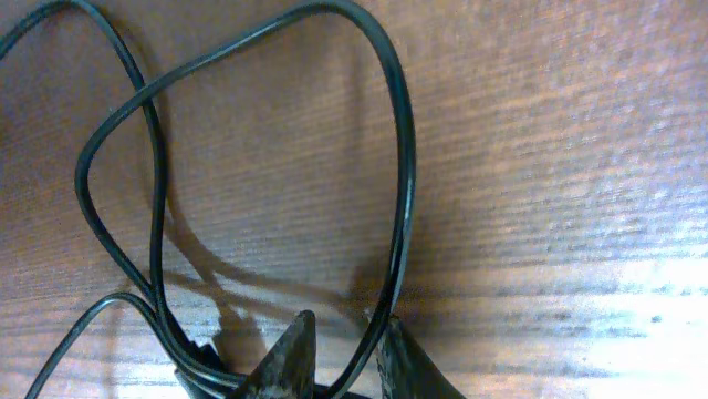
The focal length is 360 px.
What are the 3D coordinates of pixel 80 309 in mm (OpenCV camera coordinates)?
(-111, 46, 145)

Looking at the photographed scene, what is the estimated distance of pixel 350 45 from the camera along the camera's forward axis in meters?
0.093

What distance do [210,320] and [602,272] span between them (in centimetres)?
11.5

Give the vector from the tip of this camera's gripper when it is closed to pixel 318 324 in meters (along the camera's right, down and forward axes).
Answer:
(-0.010, 0.003, 0.013)

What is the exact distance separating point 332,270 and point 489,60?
0.222ft

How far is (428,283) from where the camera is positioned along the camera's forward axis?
0.094m

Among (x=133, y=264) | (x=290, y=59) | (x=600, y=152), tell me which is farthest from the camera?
(x=133, y=264)

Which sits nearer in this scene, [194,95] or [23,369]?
[194,95]

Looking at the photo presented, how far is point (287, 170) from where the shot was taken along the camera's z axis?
10.4 cm

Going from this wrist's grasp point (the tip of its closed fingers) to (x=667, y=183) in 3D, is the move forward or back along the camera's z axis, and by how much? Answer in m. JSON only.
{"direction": "back", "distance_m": 0.021}

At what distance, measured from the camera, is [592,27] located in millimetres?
74

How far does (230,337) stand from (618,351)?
109mm

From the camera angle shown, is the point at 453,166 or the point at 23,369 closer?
the point at 453,166

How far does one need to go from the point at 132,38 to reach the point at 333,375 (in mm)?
126

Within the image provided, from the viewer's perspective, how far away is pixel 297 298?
4.28 inches

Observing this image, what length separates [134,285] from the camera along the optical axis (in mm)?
132

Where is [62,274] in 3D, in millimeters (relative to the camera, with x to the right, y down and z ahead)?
(-119, 31, 146)

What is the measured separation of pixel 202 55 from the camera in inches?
4.20

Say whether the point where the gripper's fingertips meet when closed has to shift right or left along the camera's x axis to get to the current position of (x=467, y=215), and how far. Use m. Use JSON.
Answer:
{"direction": "right", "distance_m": 0.029}

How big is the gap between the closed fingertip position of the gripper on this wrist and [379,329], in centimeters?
1.0

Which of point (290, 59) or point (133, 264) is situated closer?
point (290, 59)

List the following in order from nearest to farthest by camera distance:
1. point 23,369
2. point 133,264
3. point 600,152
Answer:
point 600,152, point 133,264, point 23,369

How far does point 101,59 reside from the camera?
12.3cm

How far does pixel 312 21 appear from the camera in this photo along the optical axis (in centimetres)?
9.5

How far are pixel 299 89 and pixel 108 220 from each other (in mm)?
91

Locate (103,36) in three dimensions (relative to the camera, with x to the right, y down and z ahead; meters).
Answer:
(-0.084, -0.055, 0.121)
